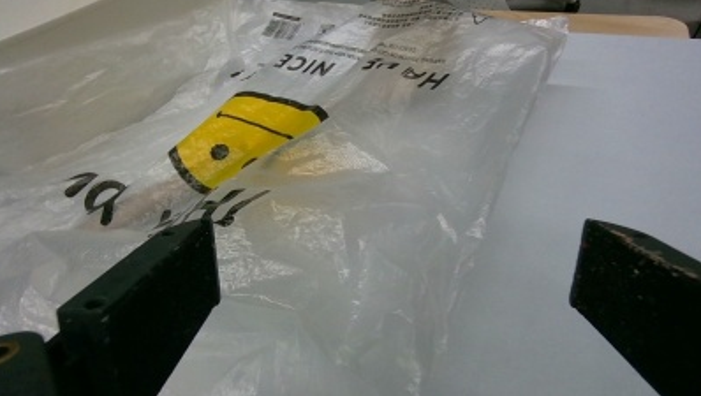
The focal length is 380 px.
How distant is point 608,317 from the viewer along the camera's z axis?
0.265ft

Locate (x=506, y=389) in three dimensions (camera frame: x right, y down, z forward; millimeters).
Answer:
(60, 74, 145)

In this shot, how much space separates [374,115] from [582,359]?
15.5 centimetres

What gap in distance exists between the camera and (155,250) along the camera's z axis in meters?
0.072

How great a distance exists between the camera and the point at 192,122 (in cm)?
31.1

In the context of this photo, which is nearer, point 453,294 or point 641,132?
point 453,294

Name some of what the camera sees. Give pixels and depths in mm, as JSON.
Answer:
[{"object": "bag", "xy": [273, 164], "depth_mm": 200}]

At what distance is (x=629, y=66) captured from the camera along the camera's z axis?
0.284 m

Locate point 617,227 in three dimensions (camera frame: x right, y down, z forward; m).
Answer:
(0.057, 0.006, 0.081)

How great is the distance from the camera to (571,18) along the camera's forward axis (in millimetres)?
397

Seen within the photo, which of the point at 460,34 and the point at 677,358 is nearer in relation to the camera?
the point at 677,358

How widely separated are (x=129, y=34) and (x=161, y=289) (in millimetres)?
306

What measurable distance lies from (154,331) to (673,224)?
0.226 meters

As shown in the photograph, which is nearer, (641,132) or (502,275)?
(502,275)

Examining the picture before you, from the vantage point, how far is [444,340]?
0.161 metres

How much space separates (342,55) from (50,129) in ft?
0.710

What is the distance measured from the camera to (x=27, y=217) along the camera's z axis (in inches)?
10.23

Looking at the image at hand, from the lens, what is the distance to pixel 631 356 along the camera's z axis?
0.247 ft
